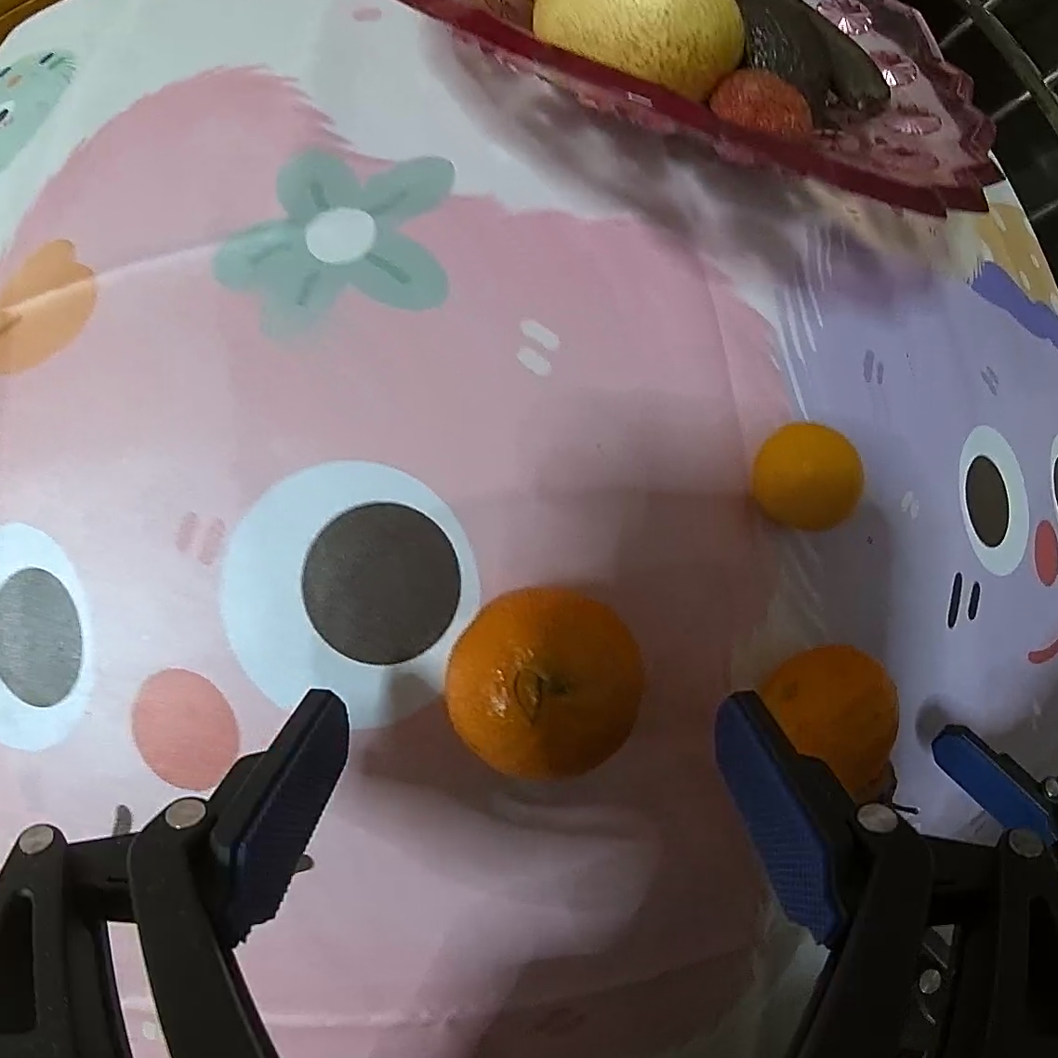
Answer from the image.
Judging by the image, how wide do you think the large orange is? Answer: 4.3 centimeters
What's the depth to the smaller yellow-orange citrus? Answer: 13.7 centimeters
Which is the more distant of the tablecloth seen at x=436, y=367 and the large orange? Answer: The tablecloth
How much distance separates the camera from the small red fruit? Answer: 11.8 centimeters
